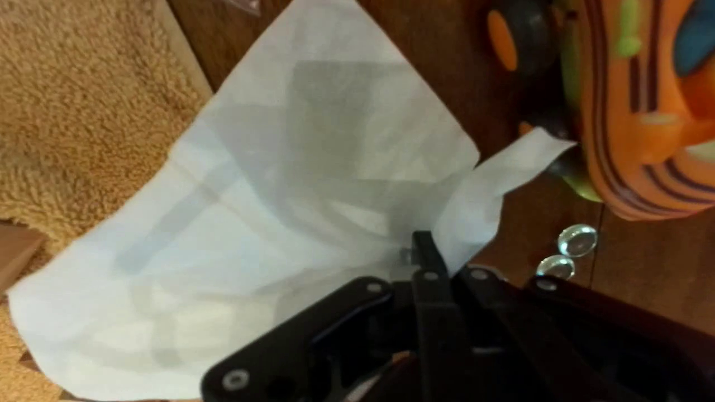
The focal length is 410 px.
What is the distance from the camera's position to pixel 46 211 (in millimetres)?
150

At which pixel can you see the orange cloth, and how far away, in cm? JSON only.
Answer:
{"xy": [84, 112], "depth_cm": 13.6}

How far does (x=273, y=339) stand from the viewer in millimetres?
98

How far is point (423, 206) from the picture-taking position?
0.159m

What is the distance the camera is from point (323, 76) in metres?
0.140

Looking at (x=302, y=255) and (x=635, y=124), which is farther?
(x=302, y=255)

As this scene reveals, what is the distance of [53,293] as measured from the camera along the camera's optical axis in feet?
0.492

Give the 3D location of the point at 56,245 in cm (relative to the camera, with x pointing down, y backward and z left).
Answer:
(1.6, -15.6, 11.5)

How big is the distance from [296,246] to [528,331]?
0.092m

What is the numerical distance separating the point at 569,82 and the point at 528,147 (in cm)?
2.4

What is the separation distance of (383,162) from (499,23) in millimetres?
59

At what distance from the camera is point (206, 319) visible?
0.536 ft

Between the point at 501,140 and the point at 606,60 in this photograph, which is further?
the point at 501,140

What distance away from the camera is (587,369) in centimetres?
7.8

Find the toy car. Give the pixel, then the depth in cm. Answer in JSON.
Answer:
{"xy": [642, 128], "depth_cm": 11.2}

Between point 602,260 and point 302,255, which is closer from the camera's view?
point 302,255

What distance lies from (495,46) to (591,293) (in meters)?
0.084

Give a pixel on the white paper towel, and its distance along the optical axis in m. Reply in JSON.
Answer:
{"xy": [212, 246], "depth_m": 0.156}

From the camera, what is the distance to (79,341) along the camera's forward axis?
0.158 metres

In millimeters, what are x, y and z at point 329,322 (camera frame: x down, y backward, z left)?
(30, -104, 8)
